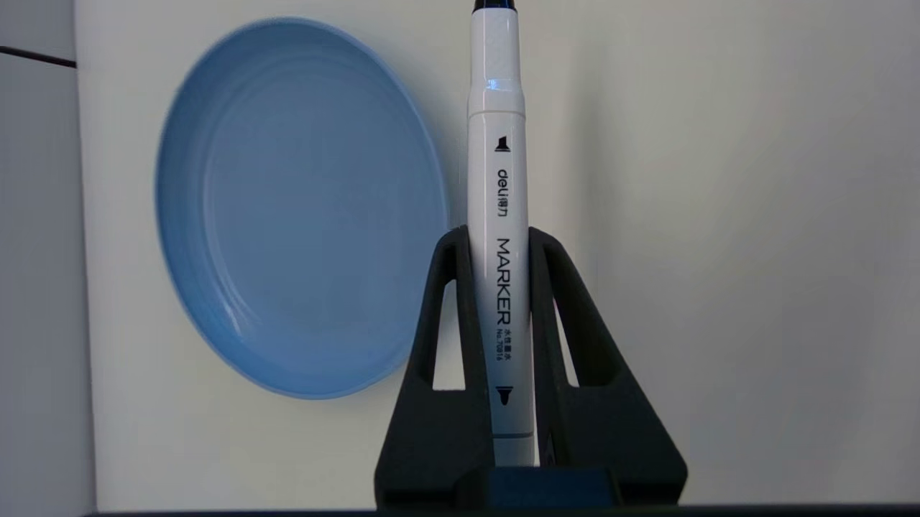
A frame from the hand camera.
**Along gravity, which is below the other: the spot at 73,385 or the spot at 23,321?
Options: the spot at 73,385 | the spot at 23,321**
the spot at 73,385

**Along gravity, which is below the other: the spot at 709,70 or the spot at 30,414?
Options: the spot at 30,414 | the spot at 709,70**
the spot at 709,70

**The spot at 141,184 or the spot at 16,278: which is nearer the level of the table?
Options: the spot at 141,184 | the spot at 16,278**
the spot at 141,184

